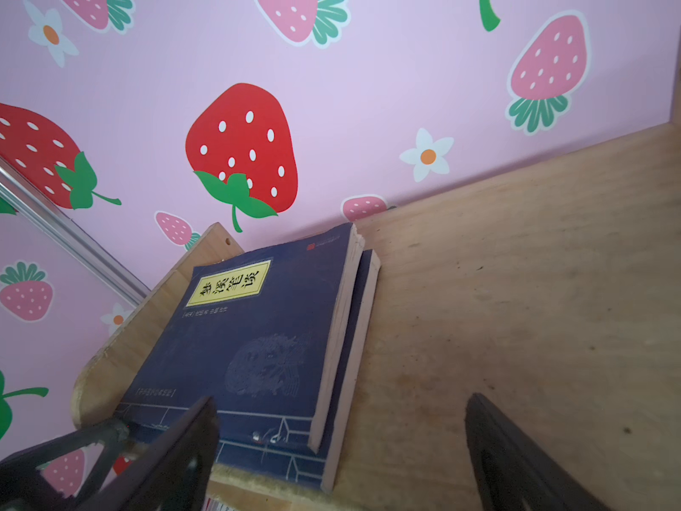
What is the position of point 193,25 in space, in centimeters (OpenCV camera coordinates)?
(-16.5, -24.3, 31.9)

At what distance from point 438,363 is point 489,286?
0.049 meters

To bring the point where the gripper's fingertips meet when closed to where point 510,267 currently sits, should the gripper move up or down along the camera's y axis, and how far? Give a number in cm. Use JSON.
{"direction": "up", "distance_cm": 4.3}

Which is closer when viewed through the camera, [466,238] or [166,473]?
[166,473]

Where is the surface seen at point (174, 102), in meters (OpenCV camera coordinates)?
(-0.221, -0.191, 0.380)

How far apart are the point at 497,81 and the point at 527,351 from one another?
282 mm

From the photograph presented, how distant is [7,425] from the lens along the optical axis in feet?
1.469

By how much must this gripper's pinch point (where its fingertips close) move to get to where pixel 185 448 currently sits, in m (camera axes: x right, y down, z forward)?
(-0.041, -0.001, -0.018)

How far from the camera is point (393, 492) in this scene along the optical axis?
0.112 m

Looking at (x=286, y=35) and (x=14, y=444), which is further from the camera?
(x=14, y=444)

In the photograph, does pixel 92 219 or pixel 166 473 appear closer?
pixel 166 473

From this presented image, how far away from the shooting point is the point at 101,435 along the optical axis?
0.191 meters

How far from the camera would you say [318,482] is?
0.121m

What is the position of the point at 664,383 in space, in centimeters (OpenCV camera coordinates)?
(10.7, 3.9, 9.4)

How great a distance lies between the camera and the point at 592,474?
8.9 cm

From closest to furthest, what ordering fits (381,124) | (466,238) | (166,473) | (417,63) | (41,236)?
(166,473), (466,238), (417,63), (381,124), (41,236)

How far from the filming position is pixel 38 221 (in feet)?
1.719

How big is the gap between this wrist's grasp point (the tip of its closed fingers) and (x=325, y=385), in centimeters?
4.8

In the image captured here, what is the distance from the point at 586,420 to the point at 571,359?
0.021 metres

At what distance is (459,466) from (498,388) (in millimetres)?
32

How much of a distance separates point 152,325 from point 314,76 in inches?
11.54

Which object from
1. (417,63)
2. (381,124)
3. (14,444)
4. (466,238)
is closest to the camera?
(466,238)

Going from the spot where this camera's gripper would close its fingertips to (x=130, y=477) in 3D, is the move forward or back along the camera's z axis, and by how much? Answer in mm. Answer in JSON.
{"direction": "back", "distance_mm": 31}

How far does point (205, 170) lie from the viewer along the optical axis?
0.433m

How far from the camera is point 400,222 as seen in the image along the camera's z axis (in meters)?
0.235

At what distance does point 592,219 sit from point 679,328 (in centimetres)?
6.5

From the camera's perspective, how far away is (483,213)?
19.3cm
